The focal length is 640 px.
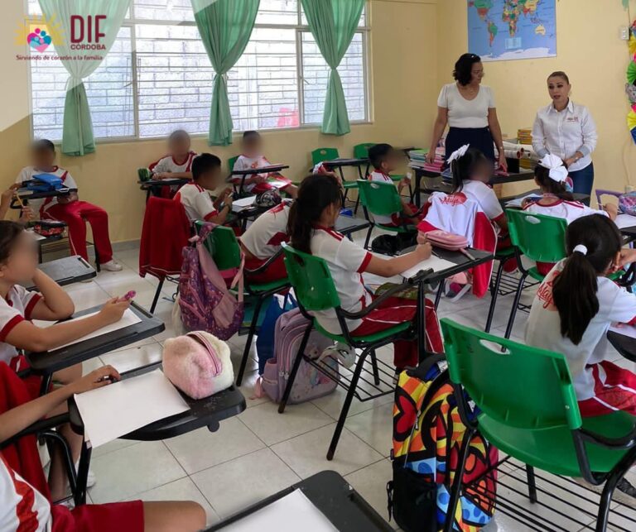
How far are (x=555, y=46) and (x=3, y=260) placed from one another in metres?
5.36

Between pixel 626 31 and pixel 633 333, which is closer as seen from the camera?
pixel 633 333

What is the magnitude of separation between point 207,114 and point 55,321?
13.4 feet

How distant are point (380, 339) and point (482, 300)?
72.3 inches

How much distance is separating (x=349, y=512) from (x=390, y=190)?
3282mm

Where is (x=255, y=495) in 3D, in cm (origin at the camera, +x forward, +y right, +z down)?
(217, -21, 77)

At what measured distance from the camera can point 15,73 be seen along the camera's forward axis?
16.5 ft

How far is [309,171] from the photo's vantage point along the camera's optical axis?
657cm

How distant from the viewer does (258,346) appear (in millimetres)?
2984

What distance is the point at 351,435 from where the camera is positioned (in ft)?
8.25

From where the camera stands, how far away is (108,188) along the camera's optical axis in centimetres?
561

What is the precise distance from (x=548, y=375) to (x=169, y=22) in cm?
521

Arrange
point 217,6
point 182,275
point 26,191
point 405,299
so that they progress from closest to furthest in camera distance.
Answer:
1. point 405,299
2. point 182,275
3. point 26,191
4. point 217,6

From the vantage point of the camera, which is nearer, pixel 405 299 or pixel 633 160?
pixel 405 299

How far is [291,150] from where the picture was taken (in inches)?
252

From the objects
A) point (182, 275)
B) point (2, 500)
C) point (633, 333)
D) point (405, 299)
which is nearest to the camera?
point (2, 500)

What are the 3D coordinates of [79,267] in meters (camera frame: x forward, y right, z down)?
(2.55, -0.95, 0.01)

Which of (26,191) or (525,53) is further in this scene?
(525,53)

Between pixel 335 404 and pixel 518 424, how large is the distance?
4.47 ft

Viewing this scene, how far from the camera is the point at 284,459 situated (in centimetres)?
238

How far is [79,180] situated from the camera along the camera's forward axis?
215 inches

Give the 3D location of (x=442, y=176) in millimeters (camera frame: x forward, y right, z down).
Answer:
(4500, 872, -625)

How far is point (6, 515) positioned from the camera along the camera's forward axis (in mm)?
1118
